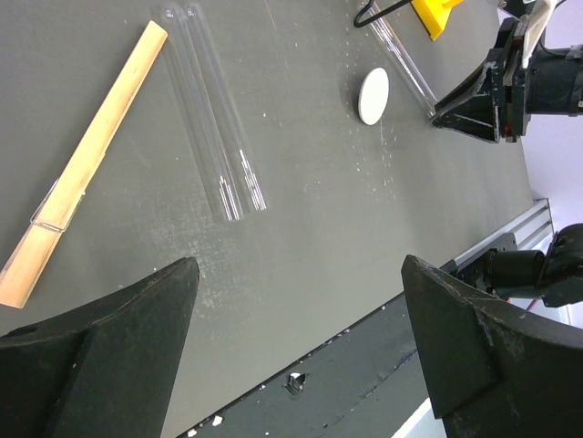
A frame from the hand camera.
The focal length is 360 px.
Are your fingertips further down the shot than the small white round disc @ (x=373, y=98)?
yes

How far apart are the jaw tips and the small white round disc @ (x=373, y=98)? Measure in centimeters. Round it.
25 centimeters

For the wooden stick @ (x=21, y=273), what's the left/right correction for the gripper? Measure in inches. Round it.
left by 5 inches

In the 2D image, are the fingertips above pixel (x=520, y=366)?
yes

